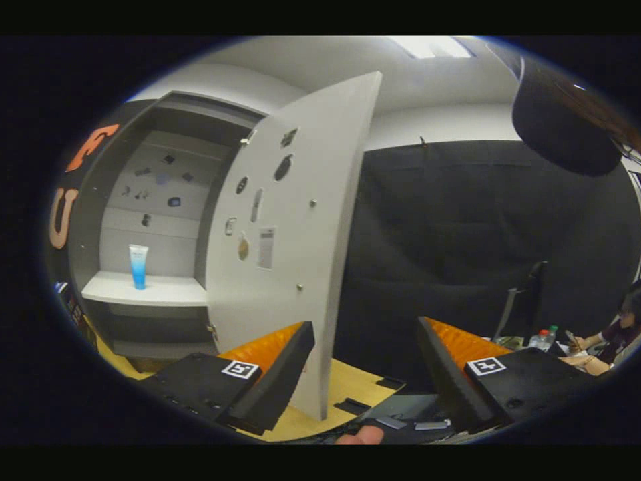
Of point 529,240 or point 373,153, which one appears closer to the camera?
point 529,240

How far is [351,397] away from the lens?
425mm

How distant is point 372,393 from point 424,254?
0.676 metres

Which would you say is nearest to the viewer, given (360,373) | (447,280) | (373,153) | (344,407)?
(344,407)

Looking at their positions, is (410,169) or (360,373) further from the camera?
(410,169)

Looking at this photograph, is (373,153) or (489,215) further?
(373,153)

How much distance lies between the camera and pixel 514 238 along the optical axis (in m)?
0.634

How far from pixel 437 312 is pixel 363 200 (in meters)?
0.726

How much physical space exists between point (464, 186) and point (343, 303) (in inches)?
34.20

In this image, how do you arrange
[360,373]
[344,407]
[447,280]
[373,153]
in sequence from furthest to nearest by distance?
[373,153] → [447,280] → [360,373] → [344,407]

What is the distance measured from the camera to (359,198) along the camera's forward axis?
44.16 inches

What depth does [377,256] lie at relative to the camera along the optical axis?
3.217ft

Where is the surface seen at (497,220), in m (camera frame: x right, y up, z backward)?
(0.719, 0.106, -0.687)

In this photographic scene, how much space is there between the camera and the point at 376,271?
972 millimetres

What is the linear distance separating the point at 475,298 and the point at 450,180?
24.31 inches

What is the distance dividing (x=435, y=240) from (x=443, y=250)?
2.42 inches

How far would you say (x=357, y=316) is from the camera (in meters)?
0.986

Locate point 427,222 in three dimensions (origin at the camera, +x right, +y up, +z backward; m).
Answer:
(0.470, 0.095, -0.884)

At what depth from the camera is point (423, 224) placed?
2.935 feet

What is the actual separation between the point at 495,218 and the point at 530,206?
0.192m

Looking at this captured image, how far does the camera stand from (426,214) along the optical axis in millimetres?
892

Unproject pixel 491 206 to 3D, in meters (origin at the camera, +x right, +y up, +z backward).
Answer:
(0.711, 0.178, -0.709)

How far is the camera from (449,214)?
0.828 m
